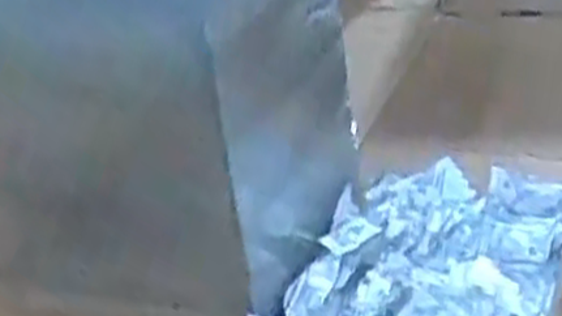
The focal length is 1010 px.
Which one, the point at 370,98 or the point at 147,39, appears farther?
the point at 370,98

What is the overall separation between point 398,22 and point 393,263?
451 millimetres

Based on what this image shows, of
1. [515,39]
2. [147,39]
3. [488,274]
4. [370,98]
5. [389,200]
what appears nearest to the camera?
[147,39]

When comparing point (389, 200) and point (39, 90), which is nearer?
point (39, 90)

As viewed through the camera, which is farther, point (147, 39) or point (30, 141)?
point (30, 141)

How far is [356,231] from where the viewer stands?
0.639m

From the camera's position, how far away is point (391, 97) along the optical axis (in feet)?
3.673

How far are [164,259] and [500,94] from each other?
0.545 m

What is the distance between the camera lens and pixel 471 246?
25.84 inches

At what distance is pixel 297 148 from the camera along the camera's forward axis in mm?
676

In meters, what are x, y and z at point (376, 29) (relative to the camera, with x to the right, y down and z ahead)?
(0.101, -0.136, 1.060)

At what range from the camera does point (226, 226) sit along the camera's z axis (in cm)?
60.6

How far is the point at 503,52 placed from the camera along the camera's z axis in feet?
3.319

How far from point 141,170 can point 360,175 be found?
0.567ft

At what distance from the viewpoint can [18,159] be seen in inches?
25.47

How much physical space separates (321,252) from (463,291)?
0.319 ft

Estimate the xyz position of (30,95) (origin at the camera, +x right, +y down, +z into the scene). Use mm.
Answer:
(-147, -37, 614)

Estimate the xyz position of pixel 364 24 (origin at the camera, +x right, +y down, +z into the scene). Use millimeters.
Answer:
(88, -141, 1062)

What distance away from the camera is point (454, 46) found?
102.1 cm

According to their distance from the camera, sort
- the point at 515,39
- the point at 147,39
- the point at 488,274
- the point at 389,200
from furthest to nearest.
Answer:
the point at 515,39
the point at 389,200
the point at 488,274
the point at 147,39

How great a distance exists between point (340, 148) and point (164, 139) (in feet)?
0.505

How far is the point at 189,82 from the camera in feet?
1.828

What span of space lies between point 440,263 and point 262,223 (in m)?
0.117
